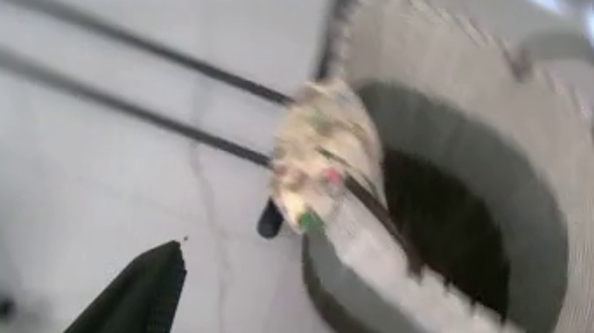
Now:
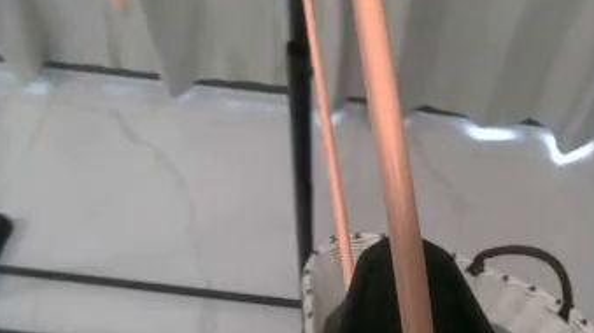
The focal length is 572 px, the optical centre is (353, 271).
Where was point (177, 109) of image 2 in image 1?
out of view
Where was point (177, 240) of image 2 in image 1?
[185, 6]
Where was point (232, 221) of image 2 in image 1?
[248, 4]
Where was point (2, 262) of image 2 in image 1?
out of view
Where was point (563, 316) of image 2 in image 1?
out of view
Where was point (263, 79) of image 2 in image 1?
out of view
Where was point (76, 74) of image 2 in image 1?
out of view
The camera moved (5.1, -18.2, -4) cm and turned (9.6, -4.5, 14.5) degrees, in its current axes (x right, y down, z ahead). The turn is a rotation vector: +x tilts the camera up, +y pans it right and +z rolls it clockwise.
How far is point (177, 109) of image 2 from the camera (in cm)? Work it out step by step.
Same point in image 1: out of view, so can't triangulate
Estimated depth ~ 147.8 cm
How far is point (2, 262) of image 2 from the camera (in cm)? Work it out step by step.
Same point in image 1: out of view, so can't triangulate
Estimated depth ~ 123.2 cm
